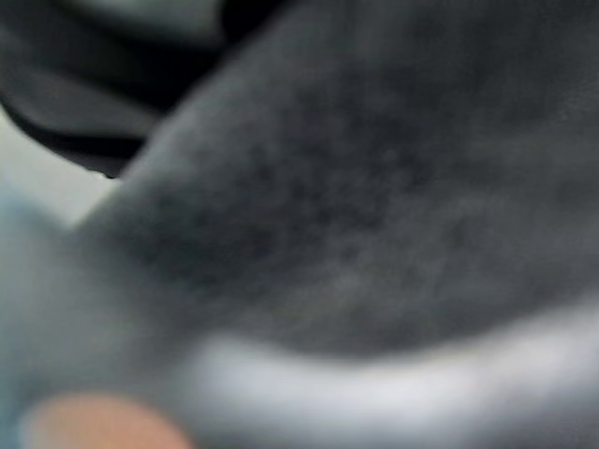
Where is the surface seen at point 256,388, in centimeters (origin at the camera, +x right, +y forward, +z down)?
(-1.4, 7.0, 3.8)

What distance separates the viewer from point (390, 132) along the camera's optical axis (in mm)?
72

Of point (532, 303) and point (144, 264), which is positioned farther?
point (532, 303)

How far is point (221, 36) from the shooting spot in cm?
6.4

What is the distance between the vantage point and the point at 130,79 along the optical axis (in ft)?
0.21

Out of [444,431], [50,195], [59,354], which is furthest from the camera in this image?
[50,195]

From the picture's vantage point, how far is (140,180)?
0.237ft

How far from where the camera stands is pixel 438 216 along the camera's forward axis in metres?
0.08

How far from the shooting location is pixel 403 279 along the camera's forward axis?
82 mm

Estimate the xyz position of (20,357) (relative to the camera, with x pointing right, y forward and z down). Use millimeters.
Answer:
(-67, 64, 28)

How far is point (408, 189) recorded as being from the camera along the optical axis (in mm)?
76

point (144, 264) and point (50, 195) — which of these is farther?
point (50, 195)

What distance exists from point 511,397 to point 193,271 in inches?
4.52

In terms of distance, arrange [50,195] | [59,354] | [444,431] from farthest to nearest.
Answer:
[50,195]
[444,431]
[59,354]

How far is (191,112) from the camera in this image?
69 mm

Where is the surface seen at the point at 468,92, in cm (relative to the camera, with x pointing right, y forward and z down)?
(4.0, 7.4, -3.7)

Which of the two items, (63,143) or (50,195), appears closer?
(63,143)

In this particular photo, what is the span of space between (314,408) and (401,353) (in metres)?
0.04

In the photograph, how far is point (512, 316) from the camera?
0.353 feet

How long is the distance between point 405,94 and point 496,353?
0.09 m

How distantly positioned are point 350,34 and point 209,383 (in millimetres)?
89

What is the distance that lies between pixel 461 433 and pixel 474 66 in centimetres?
11.4

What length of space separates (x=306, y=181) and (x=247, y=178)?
1.5cm
